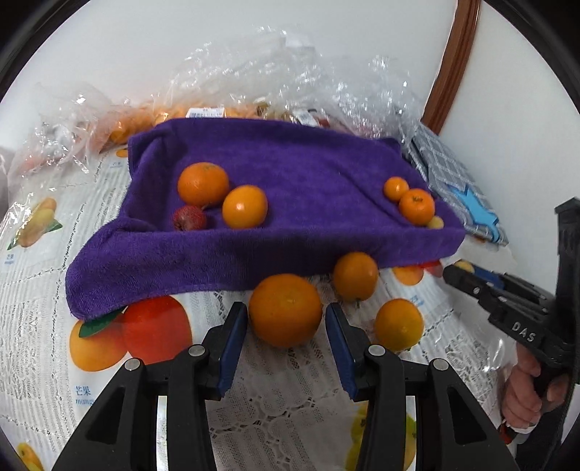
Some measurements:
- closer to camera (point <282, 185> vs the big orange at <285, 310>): The big orange at <285, 310>.
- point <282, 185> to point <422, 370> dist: 0.193 m.
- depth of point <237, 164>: 0.223 m.
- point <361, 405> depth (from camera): 0.101 m.
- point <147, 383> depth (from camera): 0.059 m.
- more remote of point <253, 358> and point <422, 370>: Point <253, 358>.
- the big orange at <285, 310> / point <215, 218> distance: 0.096 m.
